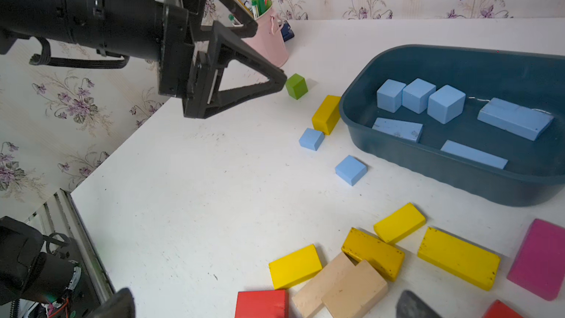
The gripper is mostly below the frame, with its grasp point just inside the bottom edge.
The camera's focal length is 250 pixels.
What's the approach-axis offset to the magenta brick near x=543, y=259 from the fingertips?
About 10.0 cm.
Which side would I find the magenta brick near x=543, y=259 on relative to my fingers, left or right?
Right, judging by the image.
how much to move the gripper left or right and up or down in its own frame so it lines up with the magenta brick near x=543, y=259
The gripper should go 24.3 cm right and 8.2 cm down.
